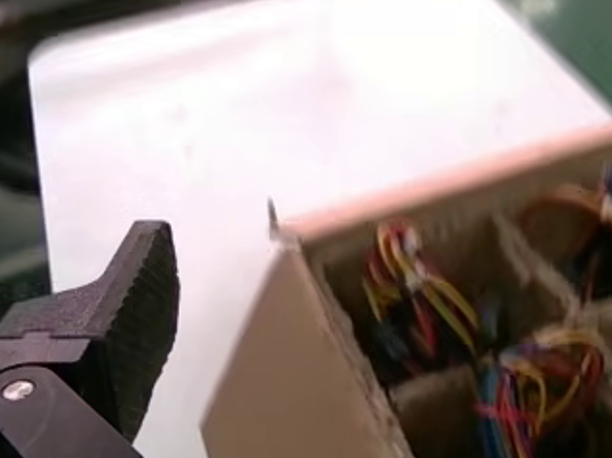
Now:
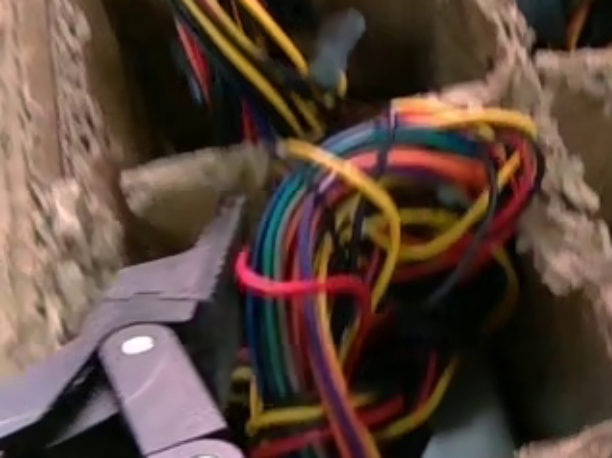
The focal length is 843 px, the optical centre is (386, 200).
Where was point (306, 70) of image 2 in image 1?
[478, 327]
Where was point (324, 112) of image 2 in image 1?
[488, 346]
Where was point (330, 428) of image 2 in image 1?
out of view
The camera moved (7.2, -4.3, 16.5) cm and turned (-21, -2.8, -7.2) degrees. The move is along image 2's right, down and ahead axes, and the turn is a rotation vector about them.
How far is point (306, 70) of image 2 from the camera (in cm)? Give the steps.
Match in image 1: (478, 327)
Lens distortion: small
With the camera's turn undone = (478, 327) rotated by (21, 2.8, 7.2) degrees = (524, 28)
Shift in x = 524 - 306 = 218 px
Pixels from centre = 524 - 386 = 138 px
Depth = (focal length · move right - pixels from centre · move ahead) / shift = (843 · 7.2 - 138 · 16.5) / 218 = (6069.6 - 2277) / 218 = 3792.6 / 218 = 17.4 cm
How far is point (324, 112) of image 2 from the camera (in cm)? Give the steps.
Match in image 1: (488, 346)
Lens distortion: small
With the camera's turn undone = (488, 346) rotated by (21, 2.8, 7.2) degrees = (531, 49)
Shift in x = 531 - 324 = 207 px
Pixels from centre = 531 - 386 = 145 px
Depth = (focal length · move right - pixels from centre · move ahead) / shift = (843 · 7.2 - 145 · 16.5) / 207 = (6069.6 - 2392.5) / 207 = 3677.1 / 207 = 17.8 cm
